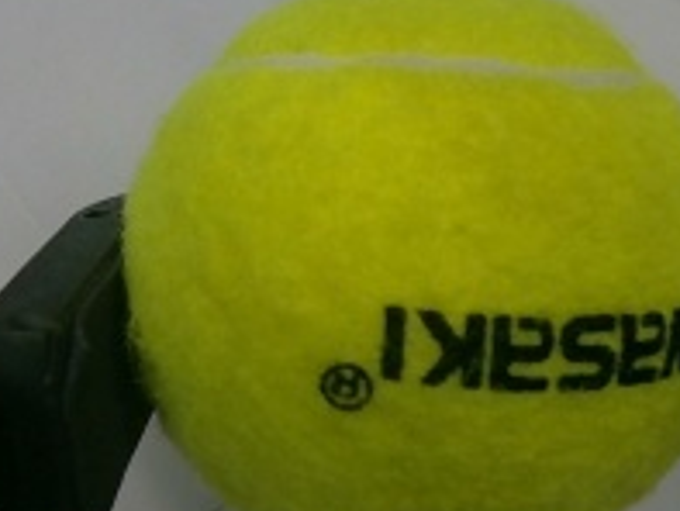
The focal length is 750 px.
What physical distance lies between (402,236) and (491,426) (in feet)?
0.06

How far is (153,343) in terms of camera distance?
0.07 m

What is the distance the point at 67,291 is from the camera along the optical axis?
0.238 feet

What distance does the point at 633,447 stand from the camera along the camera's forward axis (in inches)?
2.57

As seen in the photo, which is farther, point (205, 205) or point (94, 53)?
point (94, 53)

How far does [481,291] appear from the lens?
60mm

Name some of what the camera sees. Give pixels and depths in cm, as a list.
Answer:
- yellow tennis ball (426, 284): 6.0 cm

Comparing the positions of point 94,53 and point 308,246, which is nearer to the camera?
point 308,246

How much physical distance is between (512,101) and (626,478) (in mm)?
34

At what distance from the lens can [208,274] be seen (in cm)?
6.6

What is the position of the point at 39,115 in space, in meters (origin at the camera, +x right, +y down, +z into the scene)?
(-0.062, -0.029, 0.153)

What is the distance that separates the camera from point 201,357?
0.223 feet

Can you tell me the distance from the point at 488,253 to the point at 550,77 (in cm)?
1.7

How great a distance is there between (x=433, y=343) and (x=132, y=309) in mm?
32

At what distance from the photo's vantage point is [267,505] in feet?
0.23

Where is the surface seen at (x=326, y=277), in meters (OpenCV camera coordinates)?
(-0.001, 0.002, 0.061)

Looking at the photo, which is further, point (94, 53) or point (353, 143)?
point (94, 53)

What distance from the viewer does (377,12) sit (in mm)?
69
